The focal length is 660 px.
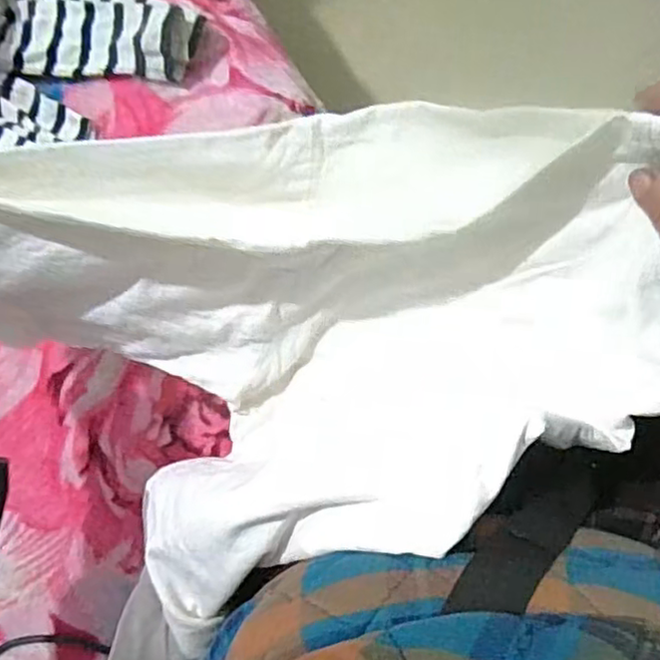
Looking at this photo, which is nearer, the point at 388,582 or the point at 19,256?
the point at 388,582

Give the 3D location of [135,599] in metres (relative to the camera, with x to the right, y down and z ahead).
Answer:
(-0.128, 0.180, 0.435)

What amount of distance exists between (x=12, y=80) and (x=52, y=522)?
1.004ft

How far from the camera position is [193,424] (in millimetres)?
475

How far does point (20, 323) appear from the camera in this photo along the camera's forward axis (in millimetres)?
405

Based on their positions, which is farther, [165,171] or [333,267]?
[333,267]

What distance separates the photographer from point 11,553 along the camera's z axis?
473 mm

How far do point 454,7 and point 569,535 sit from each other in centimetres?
91.2

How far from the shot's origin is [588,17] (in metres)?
1.012

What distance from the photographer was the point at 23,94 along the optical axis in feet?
1.677

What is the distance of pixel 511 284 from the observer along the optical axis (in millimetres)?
369

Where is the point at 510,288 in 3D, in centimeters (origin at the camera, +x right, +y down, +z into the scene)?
(10.3, -2.2, 37.2)

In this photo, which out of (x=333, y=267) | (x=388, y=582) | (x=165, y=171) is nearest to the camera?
(x=388, y=582)

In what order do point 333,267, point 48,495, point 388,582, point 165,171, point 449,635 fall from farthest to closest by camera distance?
1. point 48,495
2. point 333,267
3. point 165,171
4. point 388,582
5. point 449,635

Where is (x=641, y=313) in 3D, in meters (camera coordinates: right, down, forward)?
(0.160, -0.008, 0.328)

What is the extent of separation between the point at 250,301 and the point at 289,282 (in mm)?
27

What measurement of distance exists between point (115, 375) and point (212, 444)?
8.5 centimetres

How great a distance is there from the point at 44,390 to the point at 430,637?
36.0cm

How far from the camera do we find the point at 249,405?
43.4 centimetres

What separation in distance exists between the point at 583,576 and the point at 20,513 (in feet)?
1.264

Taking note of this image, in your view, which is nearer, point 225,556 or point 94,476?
point 225,556

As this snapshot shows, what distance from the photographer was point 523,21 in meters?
1.033

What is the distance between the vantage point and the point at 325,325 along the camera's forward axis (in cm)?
41.5
